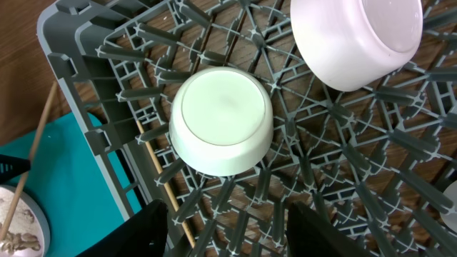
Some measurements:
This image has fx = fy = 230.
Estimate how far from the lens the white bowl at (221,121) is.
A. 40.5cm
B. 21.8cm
B. 21.8cm
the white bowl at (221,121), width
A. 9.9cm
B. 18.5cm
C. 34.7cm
A. 9.9cm
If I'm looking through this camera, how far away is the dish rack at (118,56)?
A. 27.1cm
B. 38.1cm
A. 27.1cm
